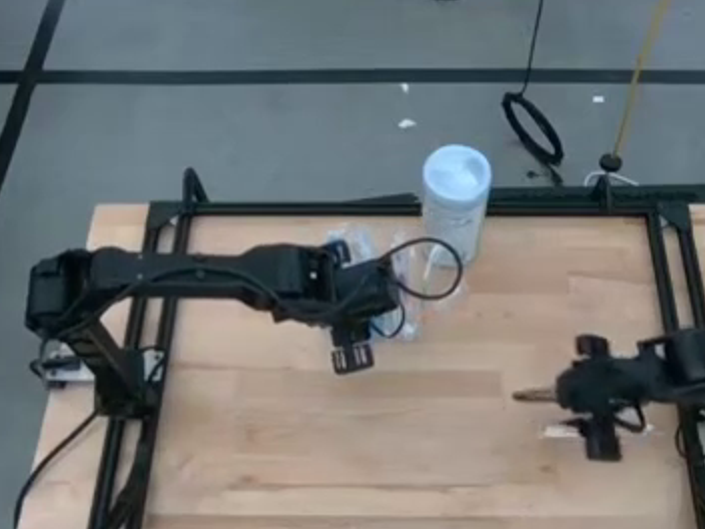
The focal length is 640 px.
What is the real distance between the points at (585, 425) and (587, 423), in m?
0.006
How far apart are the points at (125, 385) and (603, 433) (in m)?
0.664
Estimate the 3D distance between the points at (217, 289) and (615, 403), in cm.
52.5
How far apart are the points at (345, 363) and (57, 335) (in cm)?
34.7
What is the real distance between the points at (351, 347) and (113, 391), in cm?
34.5
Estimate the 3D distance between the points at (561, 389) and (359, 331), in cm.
28.3
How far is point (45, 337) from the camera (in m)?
0.691
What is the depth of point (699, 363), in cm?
75.1
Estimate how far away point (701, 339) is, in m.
0.759
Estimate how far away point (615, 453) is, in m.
0.862
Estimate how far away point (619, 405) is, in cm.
84.7
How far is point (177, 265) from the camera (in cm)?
68.2
